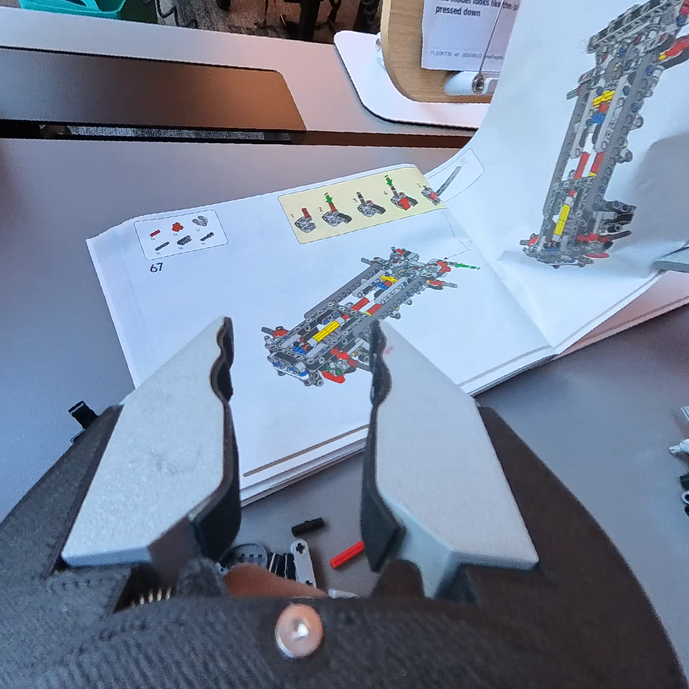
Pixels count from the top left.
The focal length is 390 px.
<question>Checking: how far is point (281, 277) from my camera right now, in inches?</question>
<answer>Somewhere near 10.4 inches.</answer>
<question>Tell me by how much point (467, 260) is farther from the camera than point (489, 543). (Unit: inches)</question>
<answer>Close to 9.8 inches.</answer>
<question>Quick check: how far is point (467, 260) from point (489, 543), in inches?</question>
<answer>Estimated: 10.8 inches.</answer>
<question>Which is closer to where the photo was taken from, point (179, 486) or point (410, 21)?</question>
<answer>It looks like point (179, 486) is nearer.</answer>
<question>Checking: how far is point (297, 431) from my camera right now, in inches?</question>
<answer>About 8.4 inches from the camera.</answer>
